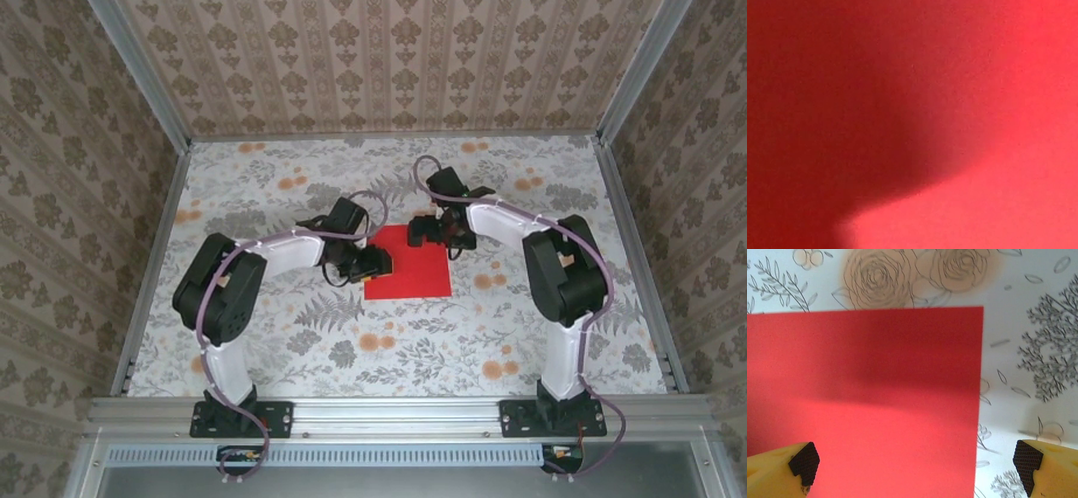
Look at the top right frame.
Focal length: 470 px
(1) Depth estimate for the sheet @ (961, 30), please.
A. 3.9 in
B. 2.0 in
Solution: A.
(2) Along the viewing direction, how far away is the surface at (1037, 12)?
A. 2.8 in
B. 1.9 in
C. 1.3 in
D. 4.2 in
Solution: D.
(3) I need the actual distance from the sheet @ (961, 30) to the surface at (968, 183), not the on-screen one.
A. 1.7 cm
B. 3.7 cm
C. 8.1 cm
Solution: B.
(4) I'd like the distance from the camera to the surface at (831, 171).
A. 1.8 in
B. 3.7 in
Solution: B.
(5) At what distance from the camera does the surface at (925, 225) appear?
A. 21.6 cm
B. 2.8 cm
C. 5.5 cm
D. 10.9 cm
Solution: D.
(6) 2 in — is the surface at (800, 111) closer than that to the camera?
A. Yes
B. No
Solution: B.
